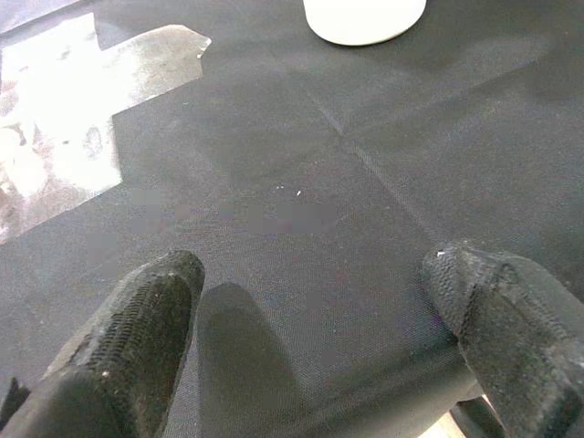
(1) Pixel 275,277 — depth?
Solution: 11.7 cm.
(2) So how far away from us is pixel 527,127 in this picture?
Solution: 12.9 cm.
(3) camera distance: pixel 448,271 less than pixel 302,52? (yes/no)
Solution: Yes.
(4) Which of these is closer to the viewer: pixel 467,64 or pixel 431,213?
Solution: Pixel 431,213.
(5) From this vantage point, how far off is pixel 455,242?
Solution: 11.2 cm.
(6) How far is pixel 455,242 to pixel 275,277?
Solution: 5.7 cm.
